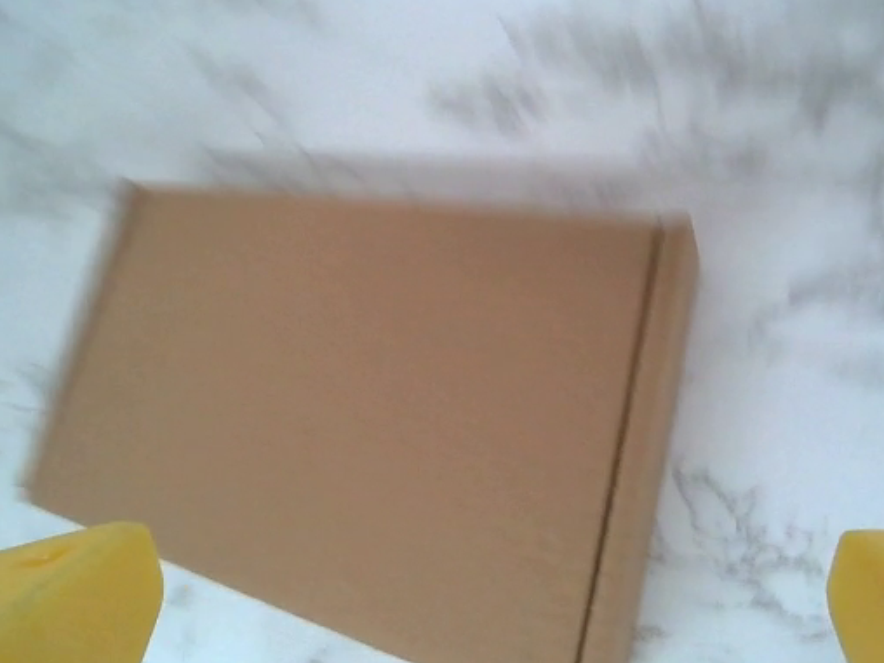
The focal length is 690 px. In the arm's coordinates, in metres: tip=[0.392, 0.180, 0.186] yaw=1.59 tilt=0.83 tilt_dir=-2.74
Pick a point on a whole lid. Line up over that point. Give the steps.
Whole lid: pixel (371, 416)
Where the gripper would land: (684, 539)
Gap right in the picture ≈ -0.103 m
Gap up in the picture ≈ 0.044 m
Picture right, in the arm's axes = (cos(yaw), sin(yaw)) = (cos(1.59), sin(1.59)) = (-0.019, 1.000)
Picture up, in the arm's axes = (-sin(yaw), cos(yaw)) = (-1.000, -0.019)
Move = gap right × picture right + gap up × picture up = -0.103 × (-0.019, 1.000) + 0.044 × (-1.000, -0.019) = (-0.042, -0.104) m
New position = tip + move = (0.392, 0.180) + (-0.042, -0.104) = (0.350, 0.076) m
Distance to move = √((-0.042)² + (-0.104)²) = 0.112 m
Lined up to begin with (within 0.02 m)? 0.112 ≥ 0.02, so no
